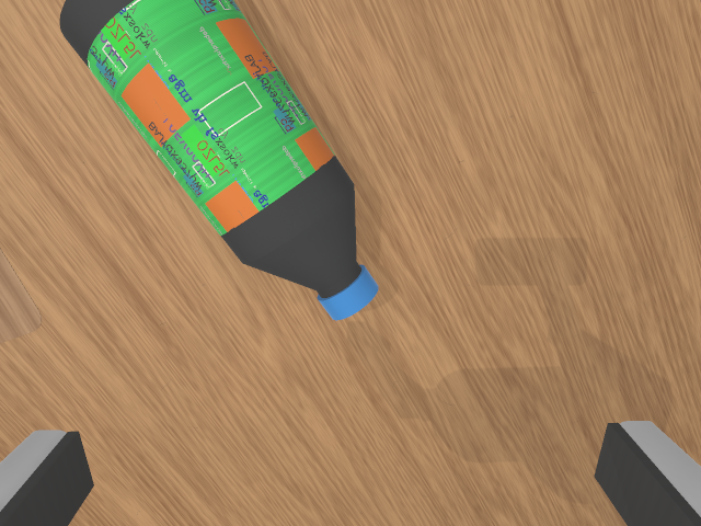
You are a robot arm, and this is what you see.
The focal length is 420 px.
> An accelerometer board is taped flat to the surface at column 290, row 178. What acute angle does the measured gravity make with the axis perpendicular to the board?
23 degrees
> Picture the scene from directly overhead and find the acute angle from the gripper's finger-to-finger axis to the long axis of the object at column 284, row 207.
57 degrees
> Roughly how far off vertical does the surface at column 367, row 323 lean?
90 degrees
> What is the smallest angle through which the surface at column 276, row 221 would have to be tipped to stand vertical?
87 degrees
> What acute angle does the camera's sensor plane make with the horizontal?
17 degrees
